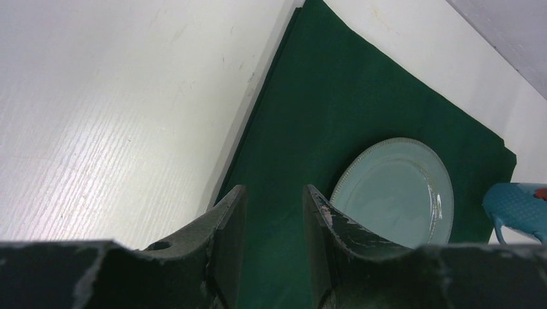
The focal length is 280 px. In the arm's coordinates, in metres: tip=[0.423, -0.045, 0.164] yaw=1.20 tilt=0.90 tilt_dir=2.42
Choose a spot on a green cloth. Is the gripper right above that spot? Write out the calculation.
Green cloth: at (340, 101)
Where the gripper would land: (218, 167)
Gap right in the image ≈ 0.146 m
Gap up in the image ≈ 0.073 m
Image right, in the arm's axes = (cos(yaw), sin(yaw)) = (cos(1.20), sin(1.20)) = (0.362, 0.932)
Image up, in the arm's axes = (-sin(yaw), cos(yaw)) = (-0.932, 0.362)
Move = gap right * image right + gap up * image up = 0.146 * (0.362, 0.932) + 0.073 * (-0.932, 0.362) = (-0.015, 0.162) m
New position = tip + move = (0.423, -0.045) + (-0.015, 0.162) = (0.408, 0.117) m
Distance to move = sqrt((-0.015)^2 + 0.162^2) = 0.163 m
Lined up (within 0.02 m)? 0.163 >= 0.02, so no
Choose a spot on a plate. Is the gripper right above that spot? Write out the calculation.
Plate: at (393, 194)
Where the gripper would land: (218, 167)
Gap right in the image ≈ 0.230 m
Gap up in the image ≈ -0.047 m
Image right, in the arm's axes = (cos(yaw), sin(yaw)) = (cos(1.20), sin(1.20)) = (0.362, 0.932)
Image up, in the arm's axes = (-sin(yaw), cos(yaw)) = (-0.932, 0.362)
Move = gap right * image right + gap up * image up = 0.230 * (0.362, 0.932) + (-0.047) * (-0.932, 0.362) = (0.127, 0.197) m
New position = tip + move = (0.423, -0.045) + (0.127, 0.197) = (0.550, 0.152) m
Distance to move = sqrt(0.127^2 + 0.197^2) = 0.234 m
Lined up (within 0.02 m)? 0.234 >= 0.02, so no
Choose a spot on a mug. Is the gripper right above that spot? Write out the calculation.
Mug: at (515, 201)
Where the gripper would land: (218, 167)
Gap right in the image ≈ 0.384 m
Gap up in the image ≈ -0.059 m
Image right, in the arm's axes = (cos(yaw), sin(yaw)) = (cos(1.20), sin(1.20)) = (0.362, 0.932)
Image up, in the arm's axes = (-sin(yaw), cos(yaw)) = (-0.932, 0.362)
Move = gap right * image right + gap up * image up = 0.384 * (0.362, 0.932) + (-0.059) * (-0.932, 0.362) = (0.194, 0.337) m
New position = tip + move = (0.423, -0.045) + (0.194, 0.337) = (0.617, 0.292) m
Distance to move = sqrt(0.194^2 + 0.337^2) = 0.389 m
Lined up (within 0.02 m)? 0.389 >= 0.02, so no
